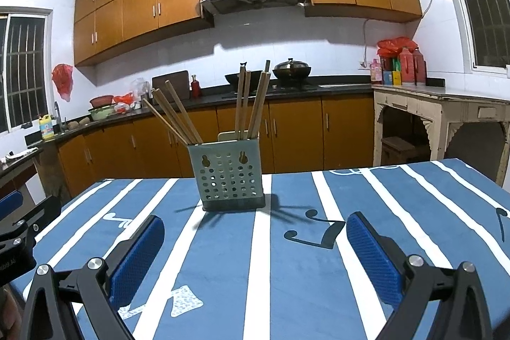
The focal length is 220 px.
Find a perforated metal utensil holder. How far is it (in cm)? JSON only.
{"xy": [227, 169], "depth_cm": 39.7}
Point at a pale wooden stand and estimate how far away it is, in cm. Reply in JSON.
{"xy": [441, 126], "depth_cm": 66.5}
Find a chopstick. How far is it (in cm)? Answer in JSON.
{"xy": [188, 121], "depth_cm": 35.8}
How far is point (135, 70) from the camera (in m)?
2.027
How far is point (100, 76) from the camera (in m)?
2.070
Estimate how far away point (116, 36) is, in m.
1.574
